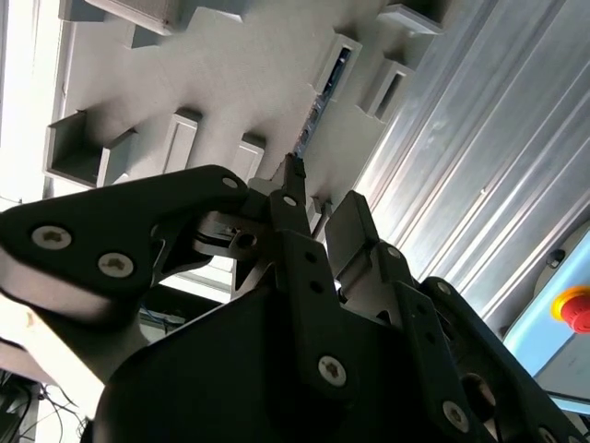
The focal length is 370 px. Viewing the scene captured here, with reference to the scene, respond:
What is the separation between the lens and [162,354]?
0.201ft

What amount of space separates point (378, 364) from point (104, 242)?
63 millimetres

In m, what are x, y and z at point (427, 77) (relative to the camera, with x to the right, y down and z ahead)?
(0.090, -0.096, 0.245)

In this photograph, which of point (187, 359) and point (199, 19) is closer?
point (187, 359)

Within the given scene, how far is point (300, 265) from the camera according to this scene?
0.09m

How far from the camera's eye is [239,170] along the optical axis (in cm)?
25.9

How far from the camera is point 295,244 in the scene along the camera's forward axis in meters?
0.10

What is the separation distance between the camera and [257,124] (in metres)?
0.25

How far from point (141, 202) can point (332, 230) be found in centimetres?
8.8

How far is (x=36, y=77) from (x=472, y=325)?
11.38 inches

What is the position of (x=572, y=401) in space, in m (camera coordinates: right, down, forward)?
(0.277, 0.181, 0.360)

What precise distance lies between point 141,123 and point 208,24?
8.0 centimetres

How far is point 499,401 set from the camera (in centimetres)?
8.8

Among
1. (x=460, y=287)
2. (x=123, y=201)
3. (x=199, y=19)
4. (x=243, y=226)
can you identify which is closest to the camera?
(x=123, y=201)

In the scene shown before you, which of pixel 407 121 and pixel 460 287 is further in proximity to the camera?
pixel 460 287

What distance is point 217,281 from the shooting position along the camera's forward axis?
327 millimetres

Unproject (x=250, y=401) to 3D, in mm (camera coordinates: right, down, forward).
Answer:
(-7, 31, 61)

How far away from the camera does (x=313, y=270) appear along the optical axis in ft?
0.29

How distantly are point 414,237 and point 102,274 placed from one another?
0.907 ft

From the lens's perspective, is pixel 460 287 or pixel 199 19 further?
pixel 460 287

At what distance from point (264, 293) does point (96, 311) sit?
0.03 metres

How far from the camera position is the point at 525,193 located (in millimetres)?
290

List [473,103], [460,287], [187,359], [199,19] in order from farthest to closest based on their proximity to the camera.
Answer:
1. [460,287]
2. [473,103]
3. [199,19]
4. [187,359]
